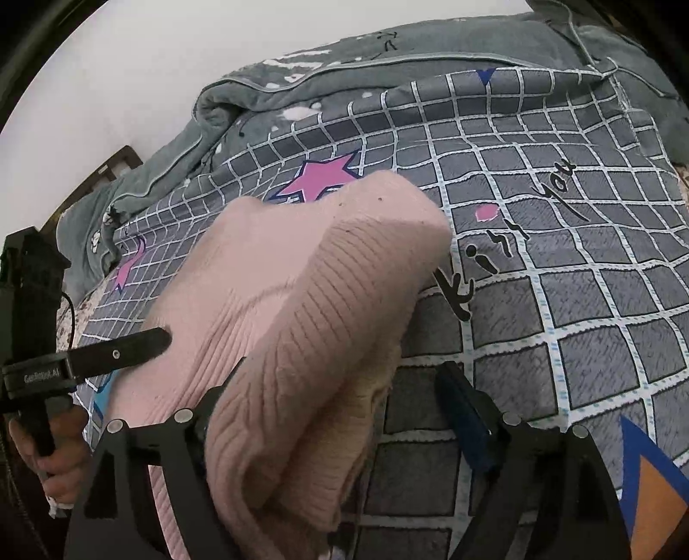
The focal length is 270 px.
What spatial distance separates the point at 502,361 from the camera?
0.097m

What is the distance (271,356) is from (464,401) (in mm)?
65

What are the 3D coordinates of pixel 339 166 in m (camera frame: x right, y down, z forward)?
(-0.013, -0.154, 0.296)

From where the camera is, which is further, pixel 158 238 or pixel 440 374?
pixel 158 238

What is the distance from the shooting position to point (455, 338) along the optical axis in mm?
113

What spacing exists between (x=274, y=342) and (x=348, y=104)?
32.1 cm

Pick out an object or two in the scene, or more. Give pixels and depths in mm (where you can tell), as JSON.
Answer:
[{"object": "grey fleece blanket", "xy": [224, 104], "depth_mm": 346}, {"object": "garment", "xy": [310, 276]}]

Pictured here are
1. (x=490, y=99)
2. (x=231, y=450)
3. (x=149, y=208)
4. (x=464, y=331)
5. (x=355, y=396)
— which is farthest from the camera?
(x=149, y=208)

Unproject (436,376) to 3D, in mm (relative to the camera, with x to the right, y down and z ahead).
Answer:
(35, 34, 101)

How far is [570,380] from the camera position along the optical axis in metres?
0.076

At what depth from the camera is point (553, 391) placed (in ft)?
0.254

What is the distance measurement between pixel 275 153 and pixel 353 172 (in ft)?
0.496

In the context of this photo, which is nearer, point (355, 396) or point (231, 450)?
point (231, 450)

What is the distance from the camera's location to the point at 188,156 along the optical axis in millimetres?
400

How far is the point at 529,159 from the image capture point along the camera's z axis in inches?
6.90

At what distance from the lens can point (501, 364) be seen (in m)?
0.096

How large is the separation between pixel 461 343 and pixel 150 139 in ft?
4.280

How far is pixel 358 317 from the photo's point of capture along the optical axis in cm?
8.0
